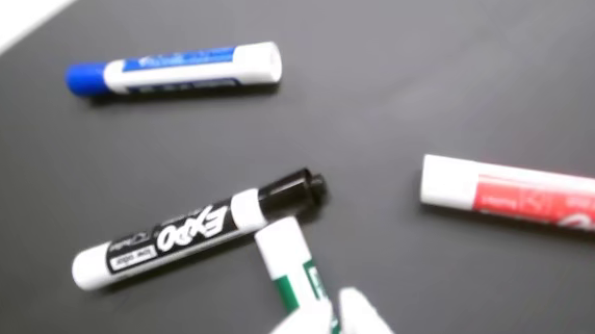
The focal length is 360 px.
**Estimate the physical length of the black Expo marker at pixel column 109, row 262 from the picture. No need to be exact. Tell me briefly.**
It measures roughly 5 inches.

